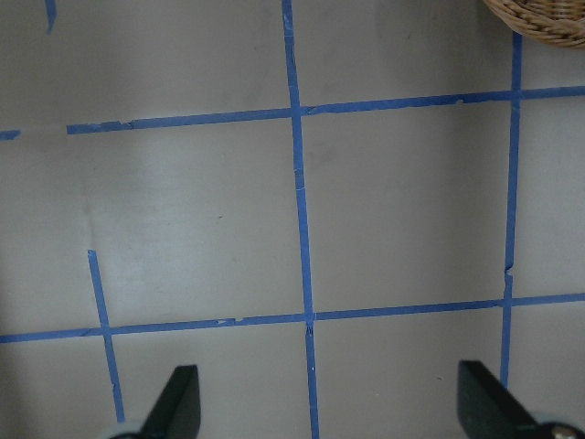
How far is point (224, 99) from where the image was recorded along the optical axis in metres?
0.453

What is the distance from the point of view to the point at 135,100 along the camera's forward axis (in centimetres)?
45.3

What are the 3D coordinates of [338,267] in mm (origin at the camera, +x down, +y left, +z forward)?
(56, -52, 496)

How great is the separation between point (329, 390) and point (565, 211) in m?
0.349

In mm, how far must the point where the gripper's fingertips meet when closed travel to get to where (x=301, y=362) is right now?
381

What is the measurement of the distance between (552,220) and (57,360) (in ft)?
2.011

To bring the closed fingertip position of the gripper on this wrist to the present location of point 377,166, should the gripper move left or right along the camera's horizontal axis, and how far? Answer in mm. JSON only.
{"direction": "right", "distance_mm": 80}

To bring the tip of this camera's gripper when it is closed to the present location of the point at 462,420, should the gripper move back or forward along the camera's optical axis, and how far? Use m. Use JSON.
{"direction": "back", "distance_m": 0.019}

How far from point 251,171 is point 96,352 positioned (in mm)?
295

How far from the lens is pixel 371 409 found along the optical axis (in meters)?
0.537

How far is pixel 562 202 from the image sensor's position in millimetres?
479

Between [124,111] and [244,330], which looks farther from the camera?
[244,330]

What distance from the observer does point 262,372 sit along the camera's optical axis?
1.724 feet

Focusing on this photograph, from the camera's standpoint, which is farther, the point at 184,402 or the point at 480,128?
the point at 480,128

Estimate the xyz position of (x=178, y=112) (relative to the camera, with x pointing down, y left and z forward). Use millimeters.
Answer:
(-114, 124, 456)

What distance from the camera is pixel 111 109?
17.93 inches

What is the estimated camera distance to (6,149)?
46.5 centimetres

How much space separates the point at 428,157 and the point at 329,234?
138 millimetres

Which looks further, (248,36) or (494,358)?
(494,358)

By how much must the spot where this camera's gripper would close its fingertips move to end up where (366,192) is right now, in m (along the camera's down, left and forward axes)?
(-0.088, -0.068, 0.316)

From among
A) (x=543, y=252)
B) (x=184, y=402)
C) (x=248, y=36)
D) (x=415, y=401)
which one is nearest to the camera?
(x=184, y=402)

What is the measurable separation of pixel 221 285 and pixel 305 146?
0.619 ft

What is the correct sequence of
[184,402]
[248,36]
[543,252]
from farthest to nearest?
[543,252], [248,36], [184,402]

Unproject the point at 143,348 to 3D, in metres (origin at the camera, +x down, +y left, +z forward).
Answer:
(0.158, 0.184, 0.518)

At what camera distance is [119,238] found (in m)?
0.487

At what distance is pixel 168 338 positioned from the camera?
515mm

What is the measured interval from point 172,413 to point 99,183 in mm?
413
